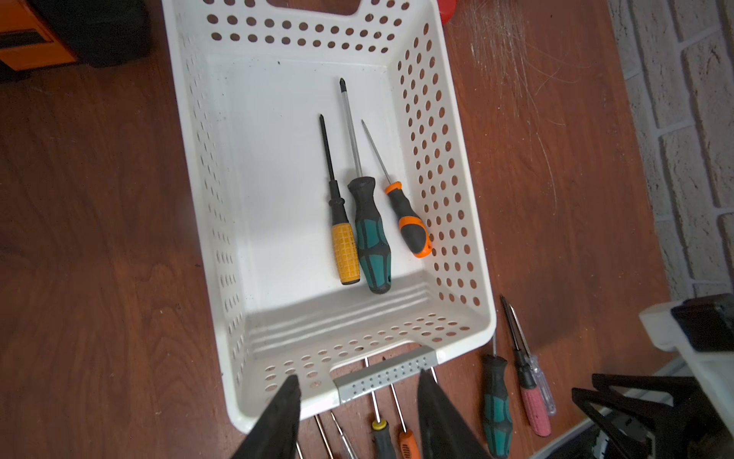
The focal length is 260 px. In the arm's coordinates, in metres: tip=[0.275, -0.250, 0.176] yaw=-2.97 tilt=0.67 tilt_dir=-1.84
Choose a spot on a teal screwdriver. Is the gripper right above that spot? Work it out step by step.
Teal screwdriver: pixel (373, 249)
Where the gripper would land: (304, 317)
Gap right in the picture ≈ 0.059 m
Gap up in the picture ≈ 0.059 m
Picture right, in the arm's axes = (cos(yaw), sin(yaw)) = (cos(-2.97), sin(-2.97)) = (-0.985, -0.171)
Picture up, in the arm's axes = (-sin(yaw), cos(yaw)) = (0.171, -0.985)
Move = gap right × picture right + gap up × picture up = 0.059 × (-0.985, -0.171) + 0.059 × (0.171, -0.985) = (-0.048, -0.068) m
Target = tip + move = (0.275, -0.250) + (-0.048, -0.068) = (0.227, -0.318) m
Distance to move = √((-0.048)² + (-0.068)²) = 0.083 m
Lined up (within 0.02 m)? 0.083 ≥ 0.02, so no
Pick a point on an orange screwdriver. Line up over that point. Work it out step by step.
Orange screwdriver: pixel (414, 231)
Where the gripper would land: (304, 317)
Gap right in the picture ≈ 0.106 m
Gap up in the picture ≈ 0.077 m
Picture right, in the arm's axes = (cos(yaw), sin(yaw)) = (cos(-2.97), sin(-2.97)) = (-0.985, -0.171)
Picture up, in the arm's axes = (-sin(yaw), cos(yaw)) = (0.171, -0.985)
Move = gap right × picture right + gap up × picture up = 0.106 × (-0.985, -0.171) + 0.077 × (0.171, -0.985) = (-0.091, -0.094) m
Target = tip + move = (0.275, -0.250) + (-0.091, -0.094) = (0.184, -0.344) m
Distance to move = √((-0.091)² + (-0.094)²) = 0.131 m
Lined up before moving (within 0.02 m)? 0.131 ≥ 0.02, so no
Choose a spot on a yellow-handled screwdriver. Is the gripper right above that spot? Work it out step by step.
Yellow-handled screwdriver: pixel (342, 236)
Where the gripper would land: (304, 317)
Gap right in the picture ≈ 0.033 m
Gap up in the picture ≈ 0.071 m
Picture right, in the arm's axes = (cos(yaw), sin(yaw)) = (cos(-2.97), sin(-2.97)) = (-0.985, -0.171)
Picture up, in the arm's axes = (-sin(yaw), cos(yaw)) = (0.171, -0.985)
Move = gap right × picture right + gap up × picture up = 0.033 × (-0.985, -0.171) + 0.071 × (0.171, -0.985) = (-0.020, -0.076) m
Target = tip + move = (0.275, -0.250) + (-0.020, -0.076) = (0.255, -0.326) m
Distance to move = √((-0.020)² + (-0.076)²) = 0.079 m
Lined up (within 0.02 m)? 0.079 ≥ 0.02, so no
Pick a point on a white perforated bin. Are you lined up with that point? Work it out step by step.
White perforated bin: pixel (261, 59)
Where the gripper would land: (304, 317)
Gap right in the picture ≈ -0.048 m
Gap up in the picture ≈ 0.233 m
Picture right, in the arm's axes = (cos(yaw), sin(yaw)) = (cos(-2.97), sin(-2.97)) = (-0.985, -0.171)
Picture up, in the arm's axes = (-sin(yaw), cos(yaw)) = (0.171, -0.985)
Move = gap right × picture right + gap up × picture up = -0.048 × (-0.985, -0.171) + 0.233 × (0.171, -0.985) = (0.087, -0.221) m
Target = tip + move = (0.275, -0.250) + (0.087, -0.221) = (0.362, -0.471) m
Distance to move = √(0.087² + (-0.221)²) = 0.238 m
Lined up (within 0.02 m)? 0.238 ≥ 0.02, so no
